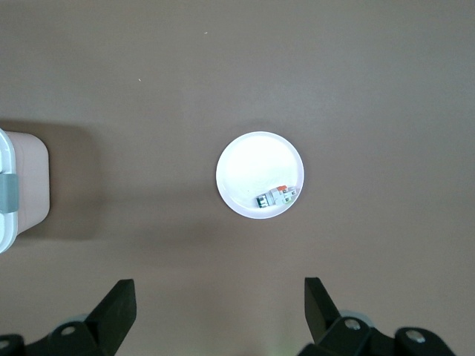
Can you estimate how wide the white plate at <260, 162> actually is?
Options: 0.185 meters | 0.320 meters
0.185 meters
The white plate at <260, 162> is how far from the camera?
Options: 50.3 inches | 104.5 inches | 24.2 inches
24.2 inches
